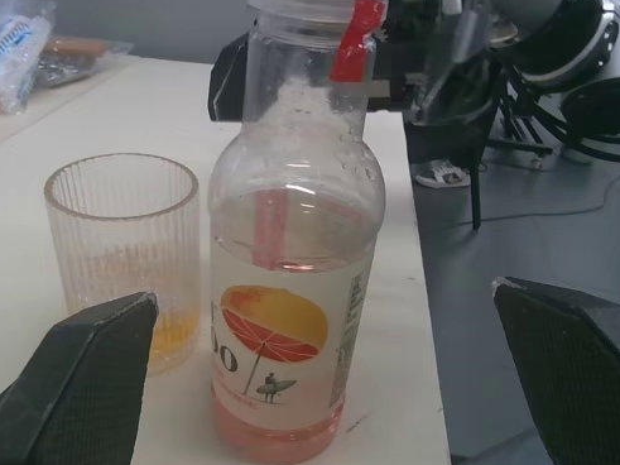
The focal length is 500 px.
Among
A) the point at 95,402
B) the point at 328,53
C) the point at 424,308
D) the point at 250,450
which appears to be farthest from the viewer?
the point at 424,308

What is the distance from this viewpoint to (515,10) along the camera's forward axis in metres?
0.297

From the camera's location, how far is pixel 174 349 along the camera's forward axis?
0.249 metres

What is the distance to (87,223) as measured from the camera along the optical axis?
0.663ft

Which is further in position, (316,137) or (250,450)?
(250,450)

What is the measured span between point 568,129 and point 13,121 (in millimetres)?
506

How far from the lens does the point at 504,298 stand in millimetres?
99

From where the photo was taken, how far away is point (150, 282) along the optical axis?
218mm

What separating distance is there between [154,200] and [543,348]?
212 millimetres

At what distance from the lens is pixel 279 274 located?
17.0cm

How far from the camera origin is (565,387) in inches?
3.10

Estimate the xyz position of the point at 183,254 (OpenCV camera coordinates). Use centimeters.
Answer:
(-5.7, 1.0, 22.4)

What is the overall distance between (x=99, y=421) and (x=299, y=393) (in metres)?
0.137

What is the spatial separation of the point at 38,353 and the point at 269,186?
0.104 meters

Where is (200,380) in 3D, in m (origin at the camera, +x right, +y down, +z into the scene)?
(-0.057, 0.076, 0.252)

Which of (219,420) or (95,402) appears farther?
(219,420)

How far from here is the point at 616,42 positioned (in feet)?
1.039

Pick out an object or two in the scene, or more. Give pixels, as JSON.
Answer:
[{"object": "glass", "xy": [121, 258]}]
